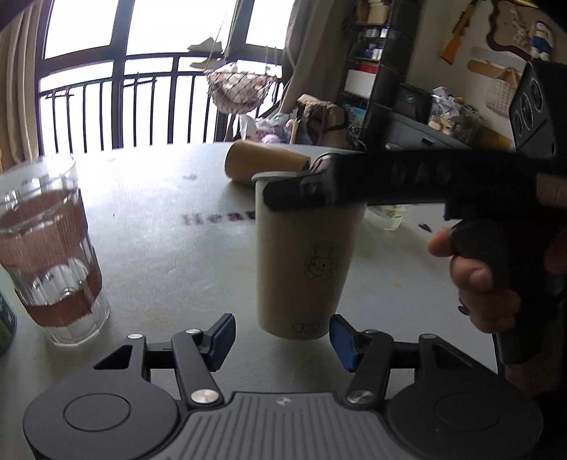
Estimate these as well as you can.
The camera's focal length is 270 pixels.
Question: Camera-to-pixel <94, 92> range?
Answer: Approx. 120.3 centimetres

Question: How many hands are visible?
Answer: One hand

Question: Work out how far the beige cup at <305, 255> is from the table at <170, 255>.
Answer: Approx. 17.4 centimetres

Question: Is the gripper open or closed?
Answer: The gripper is open.

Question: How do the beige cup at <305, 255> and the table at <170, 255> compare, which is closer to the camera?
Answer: The beige cup

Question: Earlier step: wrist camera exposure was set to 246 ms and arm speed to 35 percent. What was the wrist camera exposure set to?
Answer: The wrist camera exposure was set to 246 ms.

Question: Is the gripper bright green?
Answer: No, it's black.

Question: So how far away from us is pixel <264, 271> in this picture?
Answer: Approx. 15.3 centimetres

